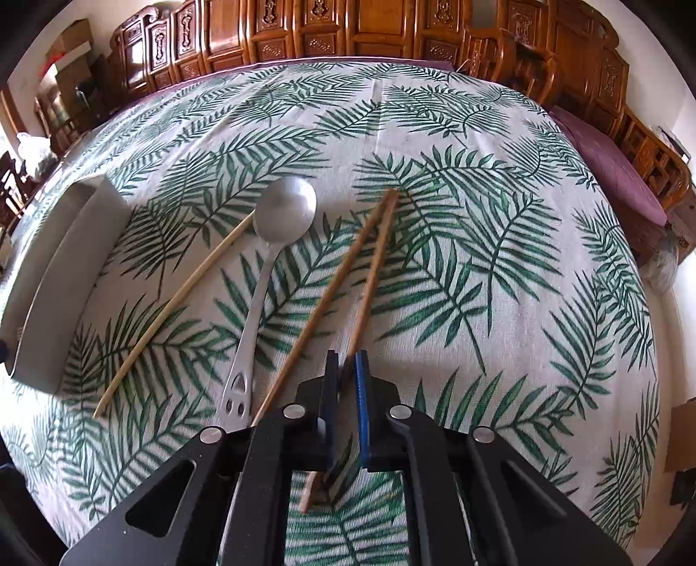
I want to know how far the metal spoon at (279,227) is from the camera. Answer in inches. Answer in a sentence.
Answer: From the viewpoint of this photo, the metal spoon at (279,227) is 6.5 inches away.
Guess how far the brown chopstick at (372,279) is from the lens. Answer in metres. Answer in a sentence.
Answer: The camera sees the brown chopstick at (372,279) at a depth of 0.151 metres.
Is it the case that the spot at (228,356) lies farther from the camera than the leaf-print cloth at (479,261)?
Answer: No
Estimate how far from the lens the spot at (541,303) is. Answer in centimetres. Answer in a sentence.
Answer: Measured from the camera, the spot at (541,303) is 14.1 centimetres away.
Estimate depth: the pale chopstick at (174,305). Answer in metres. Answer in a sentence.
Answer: The distance from the camera to the pale chopstick at (174,305) is 0.148 metres.
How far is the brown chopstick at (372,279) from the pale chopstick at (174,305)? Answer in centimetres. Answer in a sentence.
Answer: The brown chopstick at (372,279) and the pale chopstick at (174,305) sit about 12.6 centimetres from each other.
